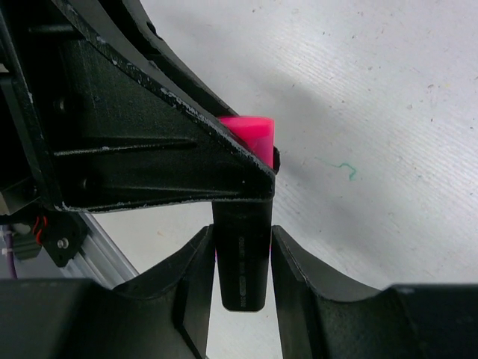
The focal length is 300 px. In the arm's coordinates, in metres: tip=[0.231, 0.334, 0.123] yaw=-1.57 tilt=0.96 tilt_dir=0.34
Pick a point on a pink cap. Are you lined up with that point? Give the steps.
Pink cap: at (255, 133)
Where the gripper would land if lowered straight down: (242, 219)
Offset right in the picture ≈ 0.022 m
Offset up in the picture ≈ 0.037 m
Picture right, in the arm's axes = (cos(yaw), sin(yaw)) = (cos(-1.57), sin(-1.57)) = (0.001, -1.000)
Picture up, in the arm's axes = (-sin(yaw), cos(yaw)) = (1.000, 0.001)
Move = offset right × picture right + offset up × picture up = 0.022 × (0.001, -1.000) + 0.037 × (1.000, 0.001) = (0.037, -0.022) m
New position = tip + move = (0.231, 0.334) + (0.037, -0.022) = (0.268, 0.312) m
Length of the move = √(0.037² + (-0.022)²) = 0.043 m
Lined up (within 0.02 m)? 0.043 ≥ 0.02, so no
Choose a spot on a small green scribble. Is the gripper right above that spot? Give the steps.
Small green scribble: at (352, 171)
Where the gripper would land if lowered straight down: (242, 219)
Offset right in the picture ≈ 0.043 m
Offset up in the picture ≈ 0.028 m
Picture right, in the arm's axes = (cos(yaw), sin(yaw)) = (cos(-1.57), sin(-1.57)) = (0.001, -1.000)
Picture up, in the arm's axes = (-sin(yaw), cos(yaw)) = (1.000, 0.001)
Move = offset right × picture right + offset up × picture up = 0.043 × (0.001, -1.000) + 0.028 × (1.000, 0.001) = (0.028, -0.043) m
New position = tip + move = (0.231, 0.334) + (0.028, -0.043) = (0.259, 0.291) m
Length of the move = √(0.028² + (-0.043)²) = 0.051 m
Lined up (within 0.02 m)? 0.051 ≥ 0.02, so no
